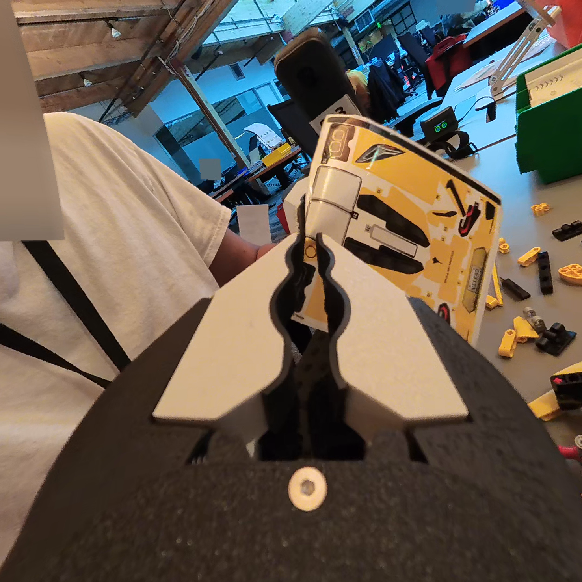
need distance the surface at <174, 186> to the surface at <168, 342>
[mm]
359 mm
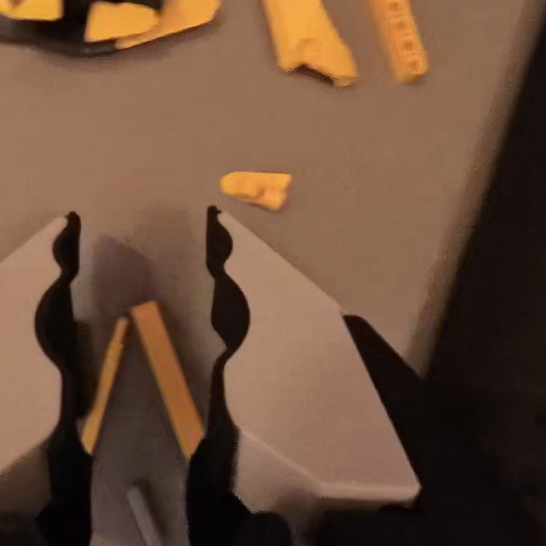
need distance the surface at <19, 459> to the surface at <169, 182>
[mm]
124 mm
